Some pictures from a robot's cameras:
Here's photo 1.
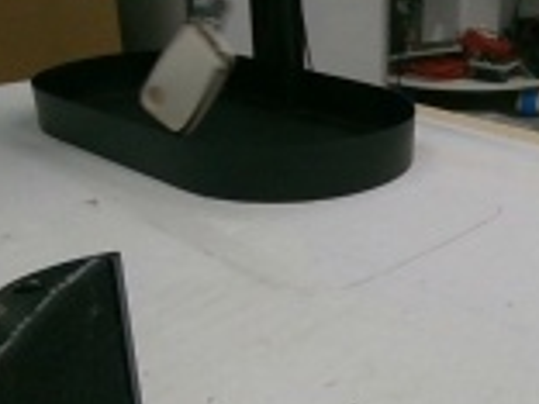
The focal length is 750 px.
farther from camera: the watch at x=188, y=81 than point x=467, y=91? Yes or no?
no
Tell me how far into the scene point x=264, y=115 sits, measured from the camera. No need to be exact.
approx. 552 millimetres
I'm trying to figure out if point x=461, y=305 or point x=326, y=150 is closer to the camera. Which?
point x=461, y=305
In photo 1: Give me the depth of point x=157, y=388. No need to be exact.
approx. 250 millimetres
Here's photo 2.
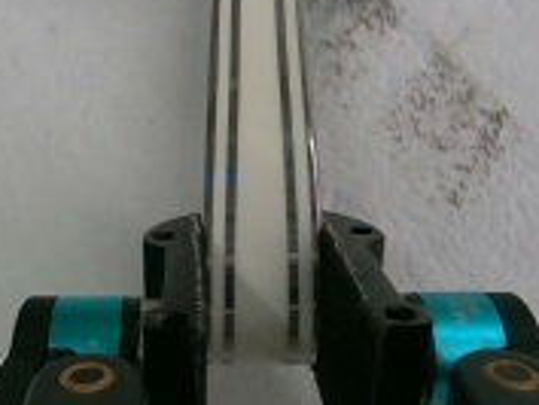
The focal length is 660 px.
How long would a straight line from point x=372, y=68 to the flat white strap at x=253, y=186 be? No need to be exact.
approx. 51 millimetres
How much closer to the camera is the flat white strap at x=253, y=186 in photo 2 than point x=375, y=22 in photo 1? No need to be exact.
2732 millimetres
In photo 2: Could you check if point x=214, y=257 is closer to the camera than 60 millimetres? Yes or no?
no
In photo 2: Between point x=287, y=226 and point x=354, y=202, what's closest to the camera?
point x=287, y=226
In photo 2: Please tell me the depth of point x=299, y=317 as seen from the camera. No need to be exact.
approx. 88 millimetres
